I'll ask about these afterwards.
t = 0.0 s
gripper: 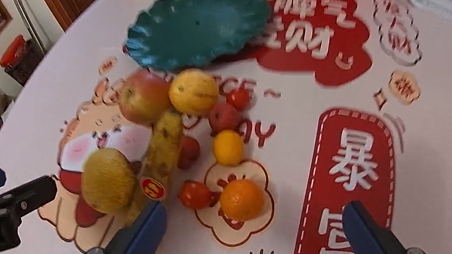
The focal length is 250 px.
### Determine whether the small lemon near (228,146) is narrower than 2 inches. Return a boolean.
True

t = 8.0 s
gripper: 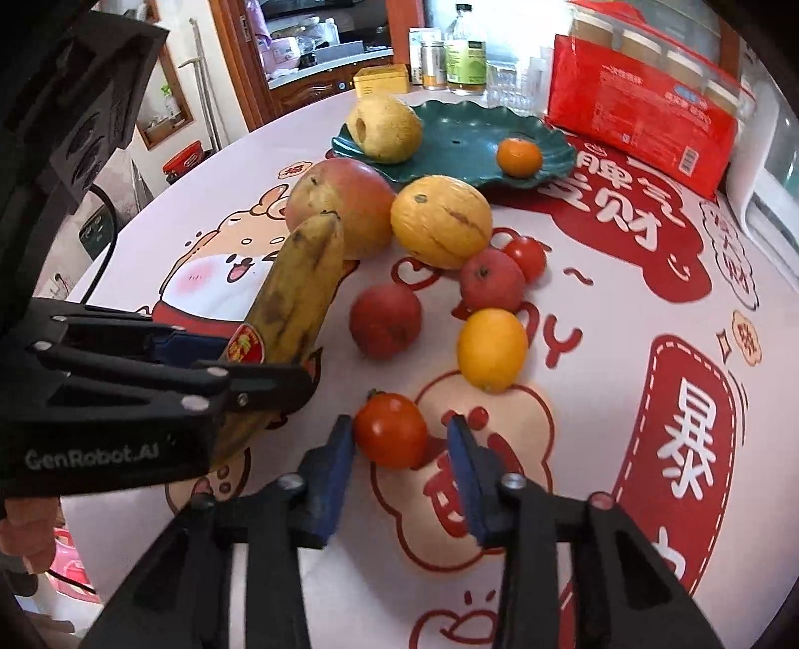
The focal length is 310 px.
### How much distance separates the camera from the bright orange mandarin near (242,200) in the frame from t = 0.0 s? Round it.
8 inches.

